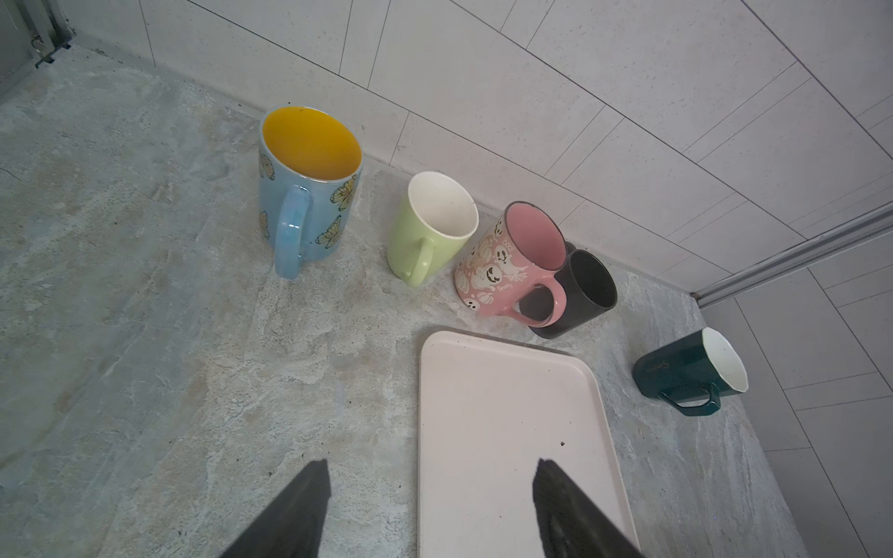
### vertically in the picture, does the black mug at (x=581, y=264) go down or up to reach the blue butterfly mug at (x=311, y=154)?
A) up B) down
A) up

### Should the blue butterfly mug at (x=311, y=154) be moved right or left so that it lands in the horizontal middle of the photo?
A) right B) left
A) right

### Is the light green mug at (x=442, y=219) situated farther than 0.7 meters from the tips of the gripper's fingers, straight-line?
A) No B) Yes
A) No

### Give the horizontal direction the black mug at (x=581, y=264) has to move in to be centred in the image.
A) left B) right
A) left

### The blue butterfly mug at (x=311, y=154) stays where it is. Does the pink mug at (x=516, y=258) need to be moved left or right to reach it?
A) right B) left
B) left

